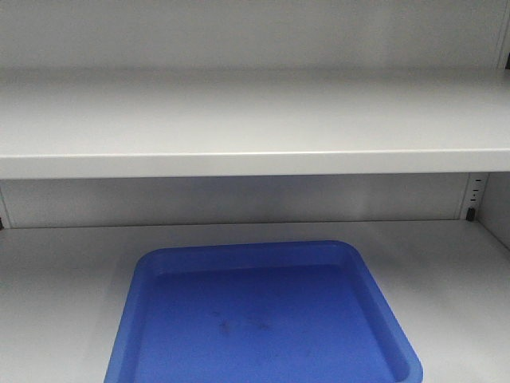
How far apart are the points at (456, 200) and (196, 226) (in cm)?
48.9
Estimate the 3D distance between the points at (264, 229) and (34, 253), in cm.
38.7
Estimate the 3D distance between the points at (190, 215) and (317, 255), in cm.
25.5
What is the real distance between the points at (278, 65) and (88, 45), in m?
0.29
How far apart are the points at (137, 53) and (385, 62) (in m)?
0.39
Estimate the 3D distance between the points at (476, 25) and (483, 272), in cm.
38.0
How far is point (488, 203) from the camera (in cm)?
70.9
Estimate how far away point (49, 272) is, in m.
0.60
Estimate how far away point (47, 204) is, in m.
0.71
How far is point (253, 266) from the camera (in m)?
0.61
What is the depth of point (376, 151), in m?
0.30
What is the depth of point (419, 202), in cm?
74.4
